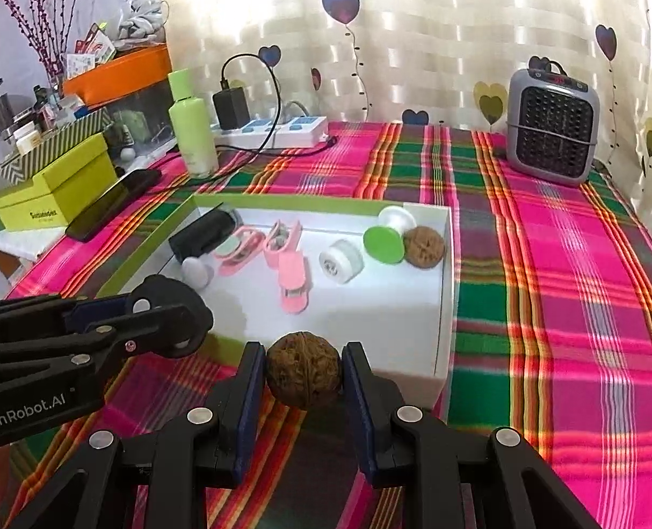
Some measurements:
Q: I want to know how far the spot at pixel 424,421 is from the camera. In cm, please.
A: Approx. 7.5 centimetres
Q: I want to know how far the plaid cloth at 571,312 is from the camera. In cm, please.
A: Approx. 19.3 centimetres
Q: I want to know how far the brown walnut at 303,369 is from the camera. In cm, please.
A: Approx. 10.9 centimetres
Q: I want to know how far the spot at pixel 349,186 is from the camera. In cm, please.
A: Approx. 34.2 centimetres
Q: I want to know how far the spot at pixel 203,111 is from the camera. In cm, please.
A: Approx. 37.7 centimetres
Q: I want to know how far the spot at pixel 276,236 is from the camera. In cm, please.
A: Approx. 26.6 centimetres
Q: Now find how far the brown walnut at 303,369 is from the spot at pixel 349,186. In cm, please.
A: Approx. 26.3 centimetres
